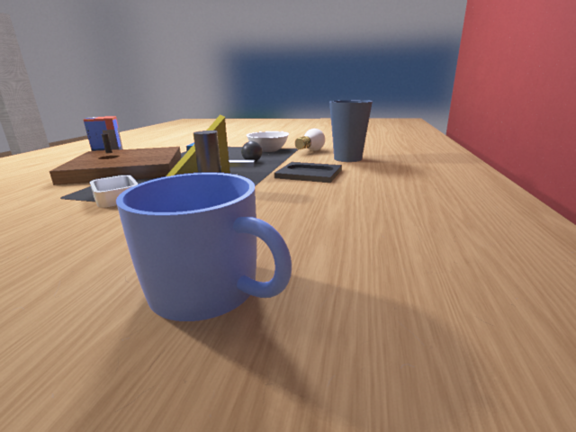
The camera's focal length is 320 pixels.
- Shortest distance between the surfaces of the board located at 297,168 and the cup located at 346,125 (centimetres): 6
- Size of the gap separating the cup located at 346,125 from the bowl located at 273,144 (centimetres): 11
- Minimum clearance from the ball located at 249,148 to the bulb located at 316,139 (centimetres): 8
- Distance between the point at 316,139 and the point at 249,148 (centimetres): 16
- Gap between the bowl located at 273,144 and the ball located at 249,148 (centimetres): 5
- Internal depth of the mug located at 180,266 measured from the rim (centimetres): 7
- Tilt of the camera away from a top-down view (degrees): 67
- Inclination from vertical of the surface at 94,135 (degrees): 0
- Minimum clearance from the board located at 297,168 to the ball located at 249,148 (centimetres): 7
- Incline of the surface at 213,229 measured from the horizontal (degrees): 89
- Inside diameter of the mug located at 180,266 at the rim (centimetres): 8
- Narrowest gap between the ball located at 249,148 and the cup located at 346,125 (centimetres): 14
